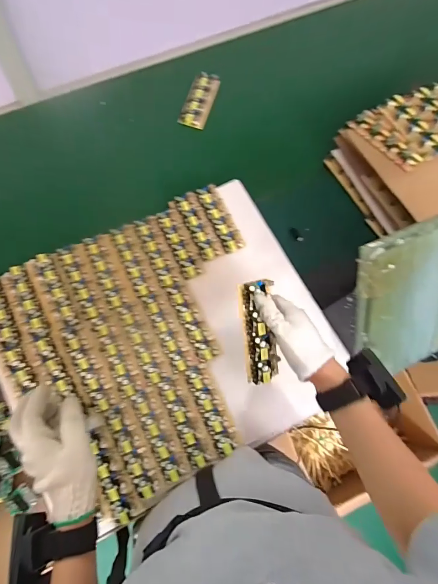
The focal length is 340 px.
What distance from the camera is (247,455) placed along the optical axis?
473 mm

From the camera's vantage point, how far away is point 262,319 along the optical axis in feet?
1.409

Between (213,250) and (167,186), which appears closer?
(213,250)

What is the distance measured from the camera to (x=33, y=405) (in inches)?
14.57

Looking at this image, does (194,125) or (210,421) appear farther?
(194,125)

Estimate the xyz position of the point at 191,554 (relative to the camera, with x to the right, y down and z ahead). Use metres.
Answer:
(-0.024, 0.215, 0.273)

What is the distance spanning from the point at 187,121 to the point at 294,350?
54.0 centimetres

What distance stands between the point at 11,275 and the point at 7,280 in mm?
10

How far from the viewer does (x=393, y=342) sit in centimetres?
54.2

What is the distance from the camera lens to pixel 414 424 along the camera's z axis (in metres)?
1.143

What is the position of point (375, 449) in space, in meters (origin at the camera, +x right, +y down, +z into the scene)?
(0.167, 0.170, 0.379)

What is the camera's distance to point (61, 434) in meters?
0.366

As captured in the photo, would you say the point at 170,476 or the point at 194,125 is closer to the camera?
the point at 170,476

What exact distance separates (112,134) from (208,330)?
0.490 metres

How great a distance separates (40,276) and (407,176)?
2.139ft

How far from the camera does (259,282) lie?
433mm

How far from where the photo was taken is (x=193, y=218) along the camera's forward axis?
0.608 metres

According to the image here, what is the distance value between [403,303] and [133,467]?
45.1 cm

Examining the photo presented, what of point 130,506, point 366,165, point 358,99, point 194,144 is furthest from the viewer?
point 358,99

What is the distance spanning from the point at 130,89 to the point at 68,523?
769mm

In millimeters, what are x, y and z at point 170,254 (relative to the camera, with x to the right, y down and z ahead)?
(-87, -65, 587)

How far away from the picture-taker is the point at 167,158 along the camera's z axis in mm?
809

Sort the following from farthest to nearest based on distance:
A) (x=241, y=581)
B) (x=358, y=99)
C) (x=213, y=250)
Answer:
(x=358, y=99), (x=213, y=250), (x=241, y=581)
